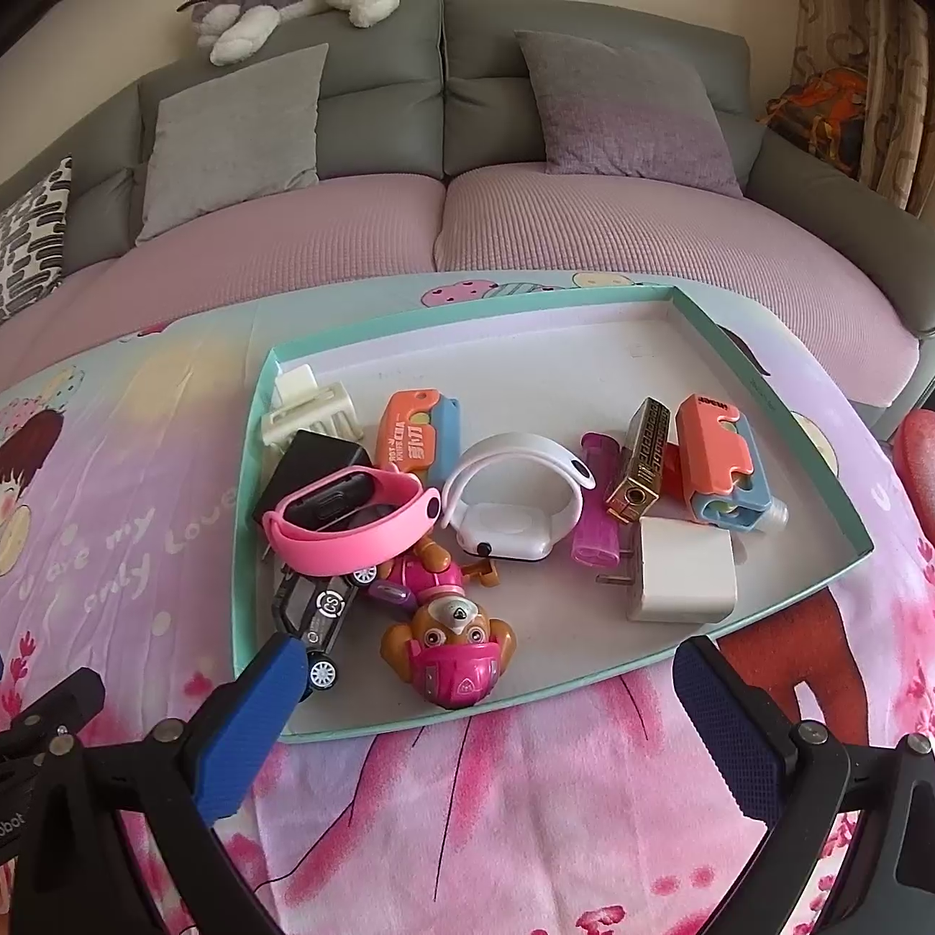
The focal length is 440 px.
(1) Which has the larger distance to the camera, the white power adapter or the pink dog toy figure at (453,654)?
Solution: The white power adapter
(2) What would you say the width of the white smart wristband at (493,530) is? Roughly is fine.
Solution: 5 cm
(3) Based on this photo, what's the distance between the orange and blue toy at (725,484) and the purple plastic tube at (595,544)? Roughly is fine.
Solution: 6 cm
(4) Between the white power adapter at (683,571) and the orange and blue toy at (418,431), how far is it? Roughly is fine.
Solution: 14 cm
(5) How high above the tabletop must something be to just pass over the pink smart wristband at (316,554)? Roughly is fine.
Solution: 5 cm
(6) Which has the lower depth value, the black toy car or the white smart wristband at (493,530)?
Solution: The black toy car
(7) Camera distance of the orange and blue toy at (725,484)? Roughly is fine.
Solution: 16 cm
